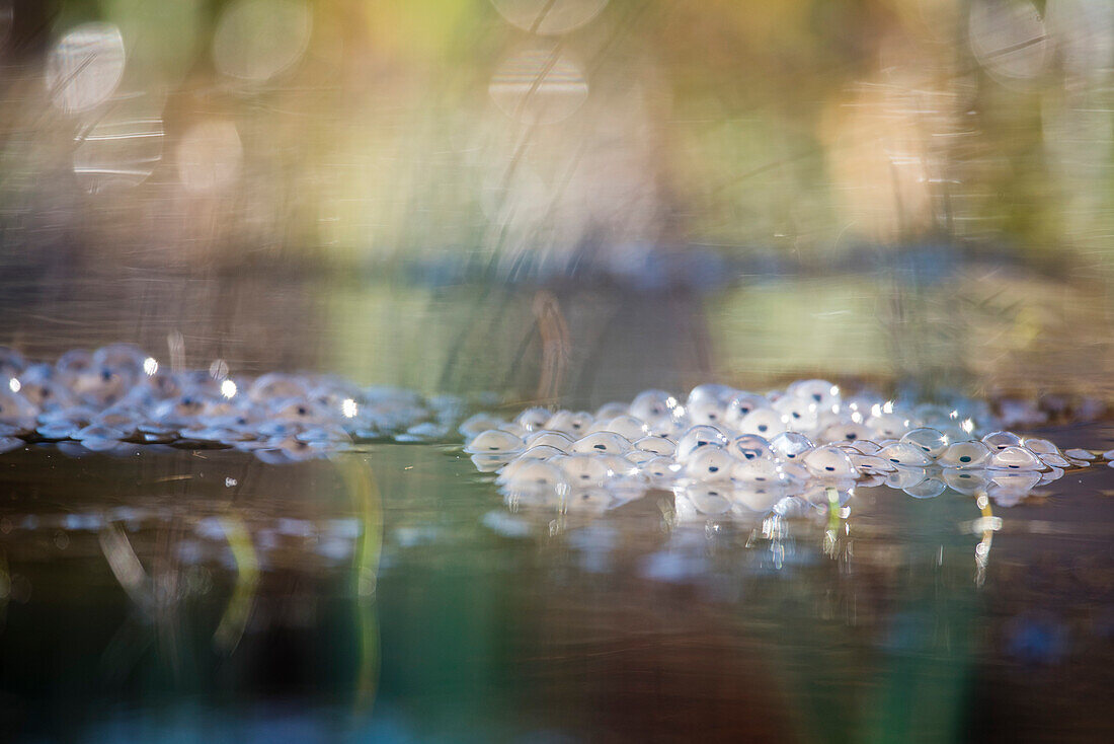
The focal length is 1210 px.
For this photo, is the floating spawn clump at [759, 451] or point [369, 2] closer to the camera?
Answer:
the floating spawn clump at [759, 451]
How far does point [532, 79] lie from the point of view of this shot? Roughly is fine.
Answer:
273 millimeters
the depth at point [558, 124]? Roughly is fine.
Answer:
272 millimeters
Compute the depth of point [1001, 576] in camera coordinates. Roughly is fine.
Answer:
183 millimeters
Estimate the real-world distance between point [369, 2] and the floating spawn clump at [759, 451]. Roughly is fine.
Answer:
137 millimeters
